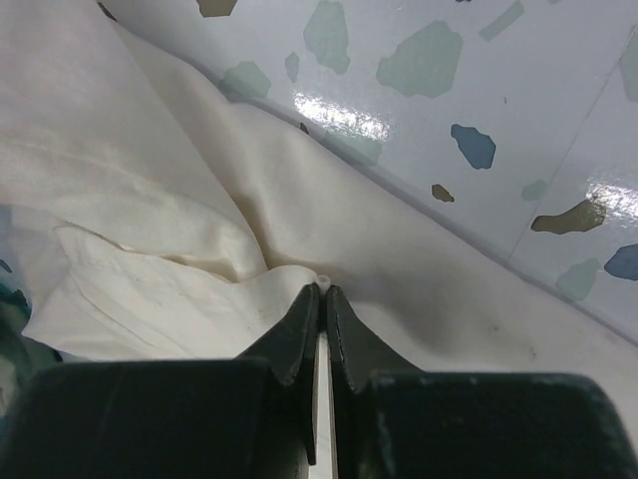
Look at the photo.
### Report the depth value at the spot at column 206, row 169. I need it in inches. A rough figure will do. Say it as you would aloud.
five inches

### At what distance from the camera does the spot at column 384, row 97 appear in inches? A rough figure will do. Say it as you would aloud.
five inches

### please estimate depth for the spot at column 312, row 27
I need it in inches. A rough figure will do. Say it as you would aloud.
four inches

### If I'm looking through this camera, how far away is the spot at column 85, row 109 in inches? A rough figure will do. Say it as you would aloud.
four inches

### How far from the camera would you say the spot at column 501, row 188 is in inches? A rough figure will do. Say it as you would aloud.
five inches

